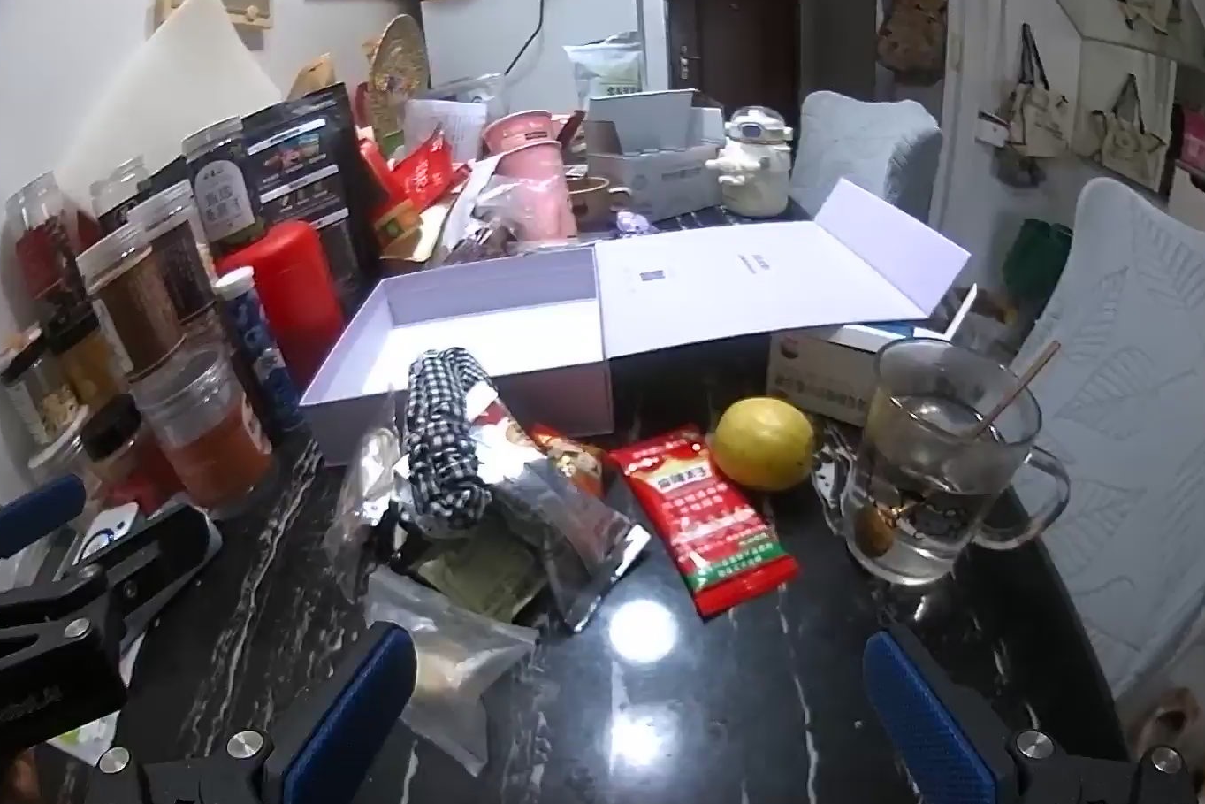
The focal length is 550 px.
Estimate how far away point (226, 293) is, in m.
0.313
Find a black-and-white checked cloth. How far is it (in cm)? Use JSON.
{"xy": [447, 490], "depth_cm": 22.0}
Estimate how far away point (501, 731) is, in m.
0.223
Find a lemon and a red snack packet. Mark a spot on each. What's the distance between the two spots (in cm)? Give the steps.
Lemon: pixel (762, 442), depth ≈ 29.4 cm
Red snack packet: pixel (732, 558), depth ≈ 28.0 cm
Offset in the image plane ≈ 6.4 cm
Depth offset = 29.4 - 28.0 = 1.4 cm
Distance = √(offset in the image plane² + depth offset²) = √(6.4² + 1.4²) = 6.6 cm
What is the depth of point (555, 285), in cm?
51.6
